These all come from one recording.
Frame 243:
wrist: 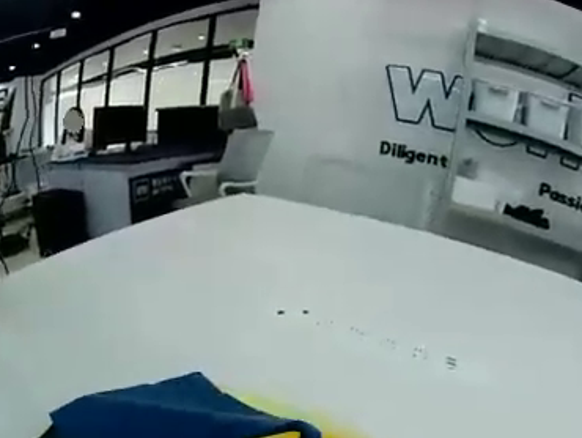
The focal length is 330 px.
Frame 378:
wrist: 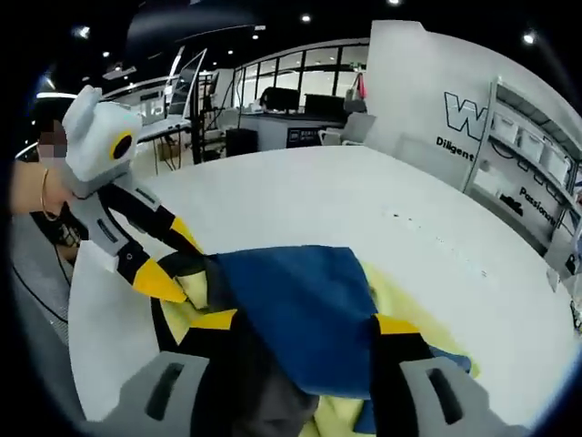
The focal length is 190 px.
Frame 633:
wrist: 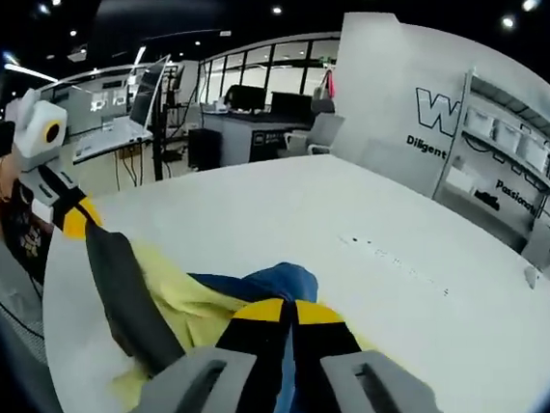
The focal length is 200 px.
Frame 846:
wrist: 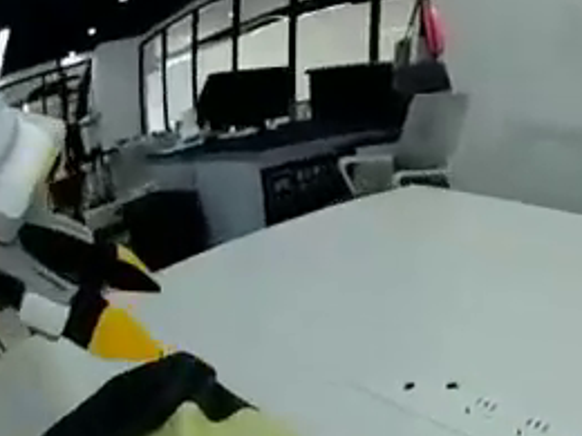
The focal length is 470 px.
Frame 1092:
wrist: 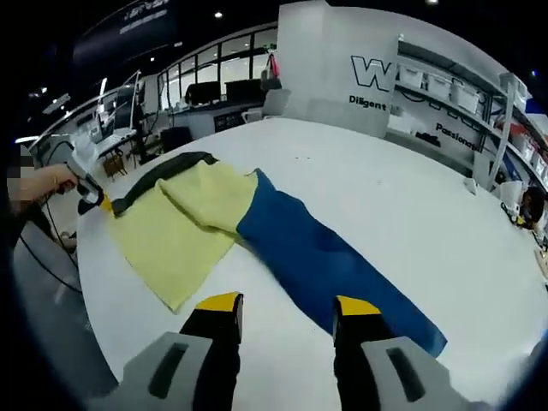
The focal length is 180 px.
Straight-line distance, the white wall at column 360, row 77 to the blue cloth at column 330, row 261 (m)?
2.652 meters
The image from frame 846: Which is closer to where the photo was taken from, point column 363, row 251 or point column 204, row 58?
Point column 363, row 251
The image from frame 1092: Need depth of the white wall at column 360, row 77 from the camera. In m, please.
1.769 meters
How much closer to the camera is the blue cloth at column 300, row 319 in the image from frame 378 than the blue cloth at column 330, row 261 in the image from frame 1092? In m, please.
0.086 meters
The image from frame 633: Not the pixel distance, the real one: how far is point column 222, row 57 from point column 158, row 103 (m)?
5.615 meters
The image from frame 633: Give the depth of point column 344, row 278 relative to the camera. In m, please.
0.298 meters
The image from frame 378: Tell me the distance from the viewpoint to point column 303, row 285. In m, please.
0.156 meters
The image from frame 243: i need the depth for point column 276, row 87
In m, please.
2.640 meters
